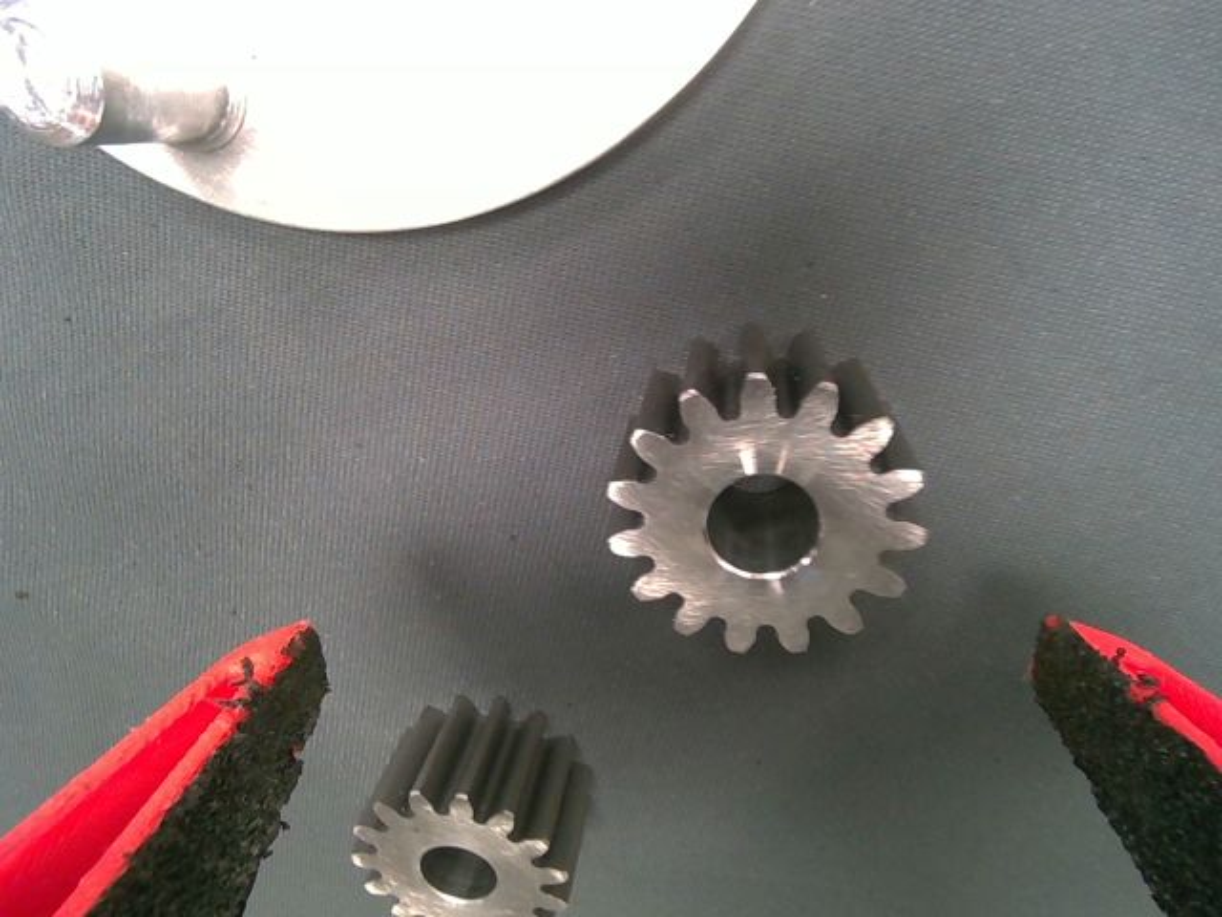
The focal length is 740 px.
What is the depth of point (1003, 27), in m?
0.092
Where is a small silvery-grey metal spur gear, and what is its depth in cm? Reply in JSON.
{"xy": [472, 822], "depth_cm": 13.0}
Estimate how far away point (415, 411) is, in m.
0.126
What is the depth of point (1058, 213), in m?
0.100
